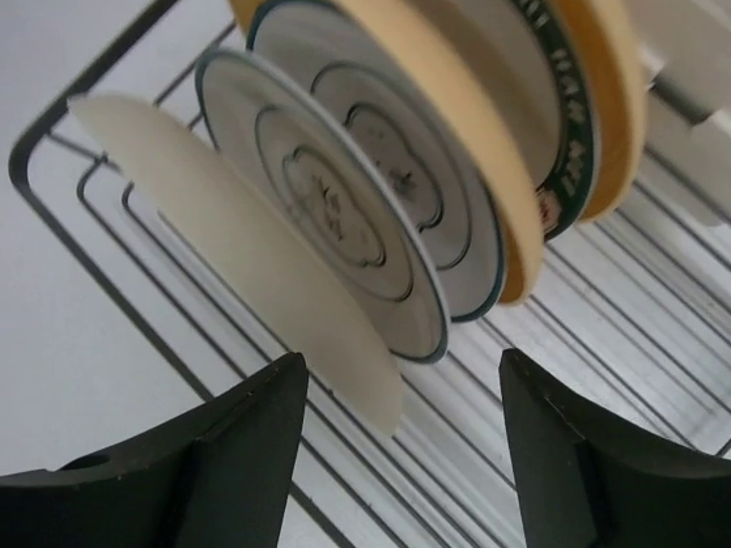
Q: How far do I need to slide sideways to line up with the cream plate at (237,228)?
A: left: 59 millimeters
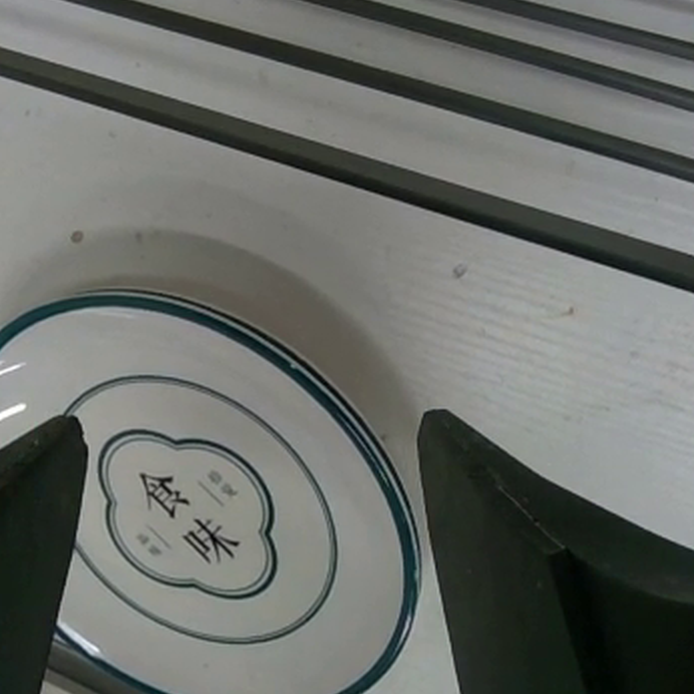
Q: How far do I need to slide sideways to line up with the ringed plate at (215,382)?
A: left: 15 millimeters
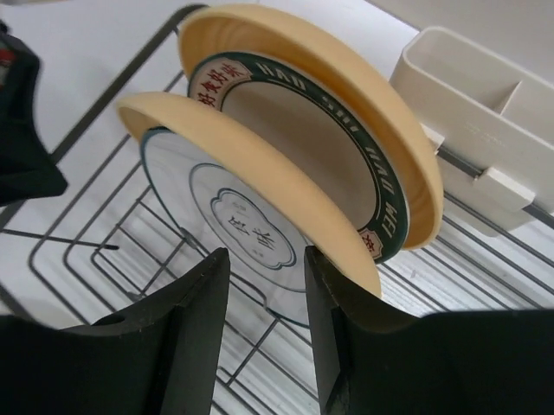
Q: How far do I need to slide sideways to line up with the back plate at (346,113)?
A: right: 38 millimeters
